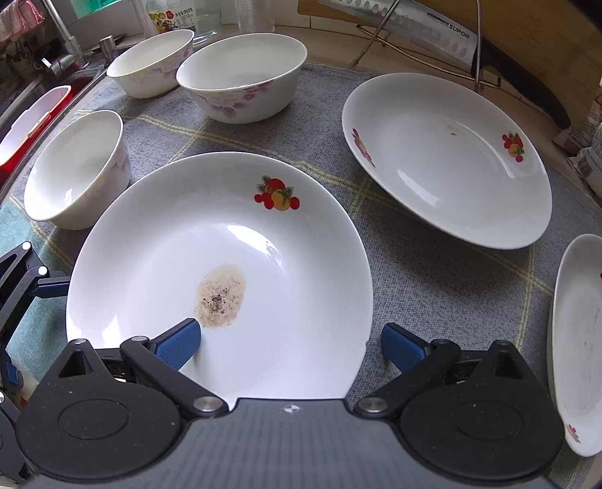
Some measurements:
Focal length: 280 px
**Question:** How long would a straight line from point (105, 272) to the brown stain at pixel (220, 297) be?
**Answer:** The straight-line distance between point (105, 272) and the brown stain at pixel (220, 297) is 8.2 centimetres.

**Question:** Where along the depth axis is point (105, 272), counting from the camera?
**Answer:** Measured from the camera, point (105, 272) is 15.5 centimetres away.

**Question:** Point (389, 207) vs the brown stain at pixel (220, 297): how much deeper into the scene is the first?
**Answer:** From the camera, point (389, 207) is more distant than the brown stain at pixel (220, 297) by 2.4 centimetres.

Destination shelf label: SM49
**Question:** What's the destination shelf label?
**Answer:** The destination shelf label is SM49.

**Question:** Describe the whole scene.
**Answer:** White dishes, some with fruit or flower designs, sit on a grey cloth with yellowish lines, next to a sink. The plate nearest the gripper has a brown, speckled stain on it. A large knife with a black handle lies near a metal wire stand at the back.

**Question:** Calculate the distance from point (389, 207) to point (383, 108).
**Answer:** The actual distance between point (389, 207) and point (383, 108) is close to 9.3 centimetres.

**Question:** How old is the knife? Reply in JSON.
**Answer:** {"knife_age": null, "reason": "The photo can't show how old it is."}

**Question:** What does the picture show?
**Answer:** A robot gripper is held over white plates and bowls set out on a grey cloth beside a sink.

